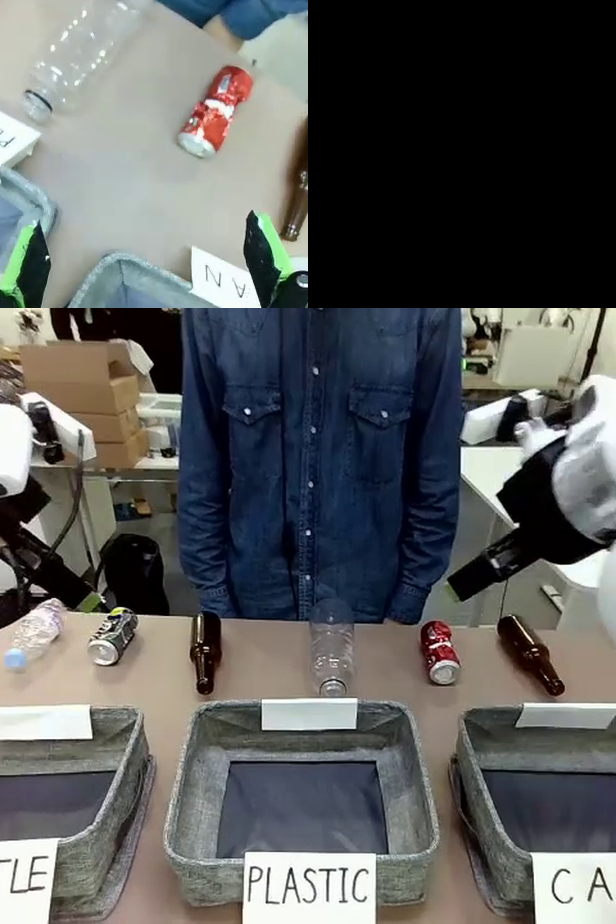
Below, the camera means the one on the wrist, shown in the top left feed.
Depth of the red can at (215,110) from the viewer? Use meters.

It's roughly 0.46 m from the lens.

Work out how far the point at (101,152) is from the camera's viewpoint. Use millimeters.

It's roughly 463 mm from the lens.

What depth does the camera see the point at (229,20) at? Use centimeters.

Depth: 57 cm.

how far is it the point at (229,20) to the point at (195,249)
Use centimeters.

It's about 36 cm.

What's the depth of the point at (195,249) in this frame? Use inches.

Roughly 17 in.

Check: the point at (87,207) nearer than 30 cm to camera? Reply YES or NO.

NO

